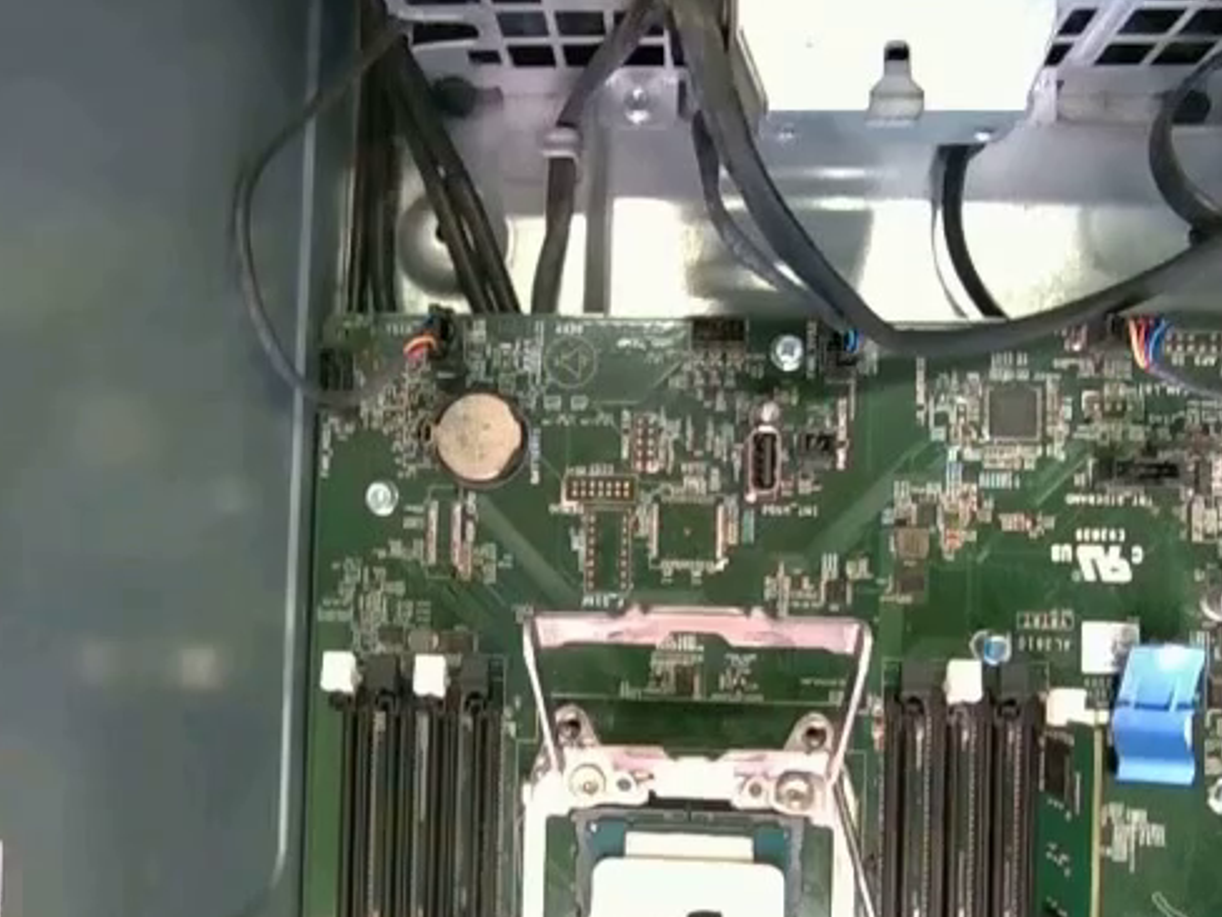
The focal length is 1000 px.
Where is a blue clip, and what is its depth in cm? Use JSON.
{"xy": [1155, 710], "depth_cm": 21.8}
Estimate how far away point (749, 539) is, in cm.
23.0
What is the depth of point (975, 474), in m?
0.227
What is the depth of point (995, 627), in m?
0.226
